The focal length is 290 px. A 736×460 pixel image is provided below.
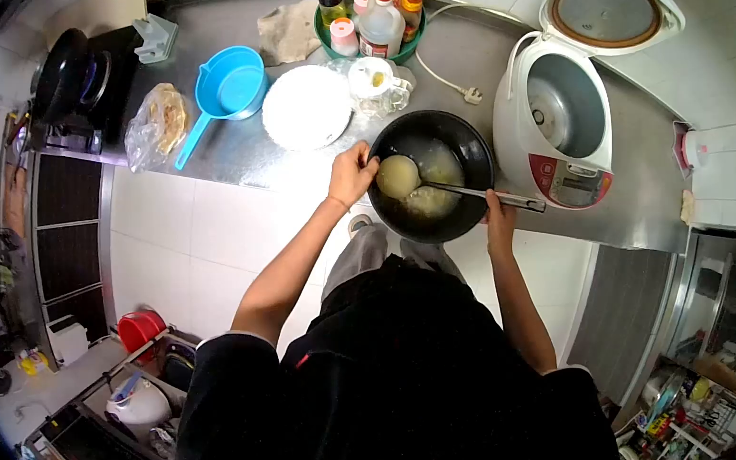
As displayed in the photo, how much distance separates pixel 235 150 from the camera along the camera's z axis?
0.632m

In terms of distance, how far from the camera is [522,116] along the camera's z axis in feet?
1.424

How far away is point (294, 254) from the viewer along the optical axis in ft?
1.299

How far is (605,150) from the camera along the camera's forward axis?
448 millimetres

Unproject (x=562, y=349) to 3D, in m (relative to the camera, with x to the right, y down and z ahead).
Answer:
(1.419, 0.933, 1.689)

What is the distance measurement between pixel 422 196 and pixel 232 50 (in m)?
0.558

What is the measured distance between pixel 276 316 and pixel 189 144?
432 millimetres

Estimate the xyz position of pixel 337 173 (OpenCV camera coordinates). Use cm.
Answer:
(-4.9, -8.8, 44.9)

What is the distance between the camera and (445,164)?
0.606m

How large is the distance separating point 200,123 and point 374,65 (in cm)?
39.5

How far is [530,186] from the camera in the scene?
45.4 cm

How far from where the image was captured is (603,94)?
16.92 inches

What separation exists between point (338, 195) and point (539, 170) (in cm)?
33.4

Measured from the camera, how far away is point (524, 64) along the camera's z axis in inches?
16.82

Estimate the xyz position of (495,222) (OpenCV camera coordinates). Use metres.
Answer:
(0.208, -0.010, 0.445)

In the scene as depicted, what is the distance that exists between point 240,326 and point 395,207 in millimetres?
380

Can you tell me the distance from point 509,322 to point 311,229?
35.3cm

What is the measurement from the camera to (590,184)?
1.393 feet
